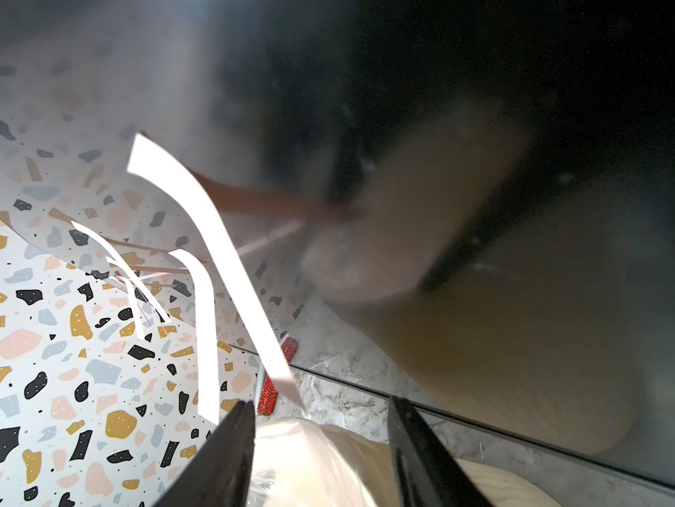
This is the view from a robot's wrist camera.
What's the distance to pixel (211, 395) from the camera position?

Around 12.2cm

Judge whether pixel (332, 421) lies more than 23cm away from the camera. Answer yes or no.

Yes

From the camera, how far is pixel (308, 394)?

Around 64.3cm

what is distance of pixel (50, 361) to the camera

Around 58.2cm

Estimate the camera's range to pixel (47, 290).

Around 59.9cm

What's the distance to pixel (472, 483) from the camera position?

Around 6.3cm

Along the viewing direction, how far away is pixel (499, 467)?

Around 34.7cm

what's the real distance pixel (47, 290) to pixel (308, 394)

Around 62.4cm

